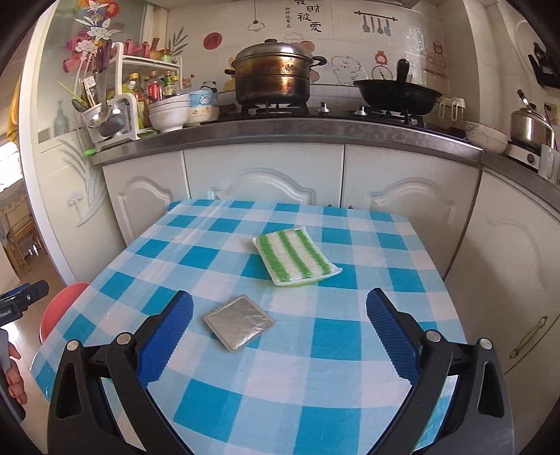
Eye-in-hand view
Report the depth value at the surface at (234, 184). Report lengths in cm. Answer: About 54.0 centimetres.
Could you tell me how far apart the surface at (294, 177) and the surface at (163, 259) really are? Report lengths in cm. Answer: About 34.3 centimetres.
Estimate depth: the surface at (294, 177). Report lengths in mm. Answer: About 508 millimetres.
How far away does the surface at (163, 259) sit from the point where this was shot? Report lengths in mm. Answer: About 339 millimetres.
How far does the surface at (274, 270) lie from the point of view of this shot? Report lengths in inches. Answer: About 11.4 inches.
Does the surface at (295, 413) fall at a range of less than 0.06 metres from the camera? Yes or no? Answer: No.
